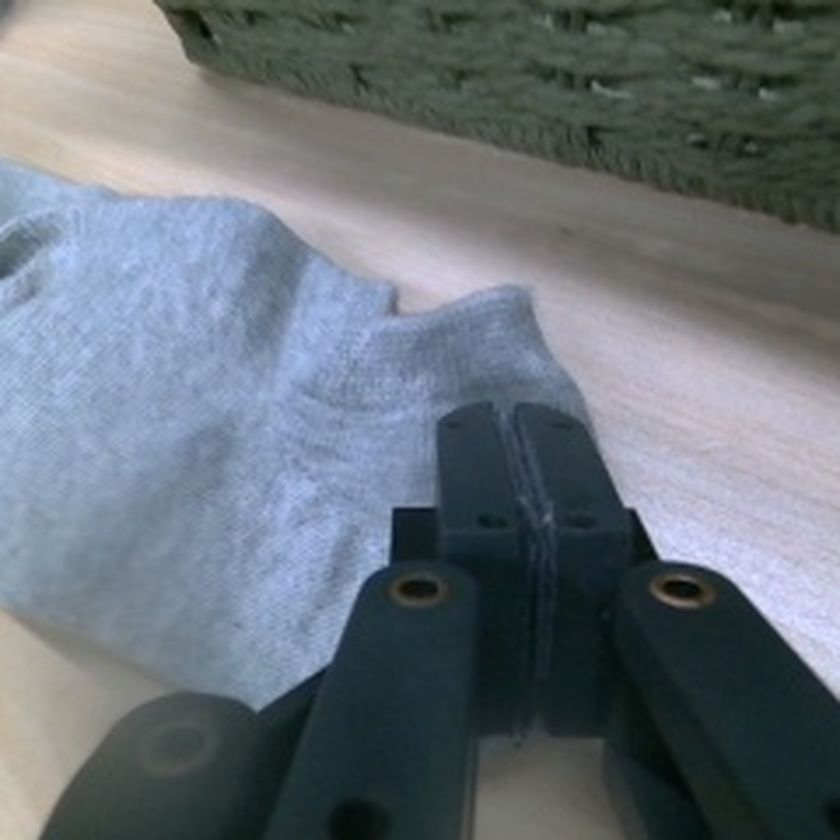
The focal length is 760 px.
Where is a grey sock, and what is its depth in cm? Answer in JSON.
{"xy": [141, 428], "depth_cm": 11.1}
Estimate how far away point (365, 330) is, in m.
0.116
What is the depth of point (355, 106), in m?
0.169
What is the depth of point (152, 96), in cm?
19.7
